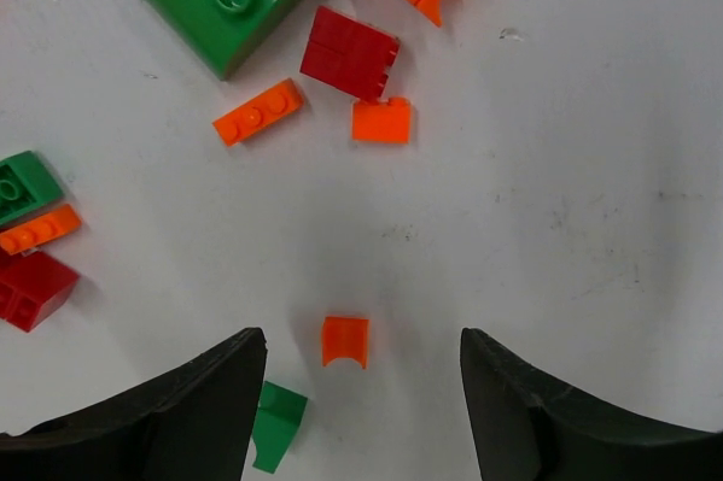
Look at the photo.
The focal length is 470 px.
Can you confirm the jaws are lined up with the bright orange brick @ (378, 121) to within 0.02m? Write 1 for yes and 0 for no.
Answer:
0
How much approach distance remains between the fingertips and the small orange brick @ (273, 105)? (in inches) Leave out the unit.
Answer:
1.4
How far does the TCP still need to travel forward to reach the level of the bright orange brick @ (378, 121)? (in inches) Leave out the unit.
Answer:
1.3
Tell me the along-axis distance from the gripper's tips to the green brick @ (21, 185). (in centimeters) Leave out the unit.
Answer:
3.3
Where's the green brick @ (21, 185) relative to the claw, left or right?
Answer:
left
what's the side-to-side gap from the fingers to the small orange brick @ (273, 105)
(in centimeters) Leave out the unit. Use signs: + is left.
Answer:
2.2
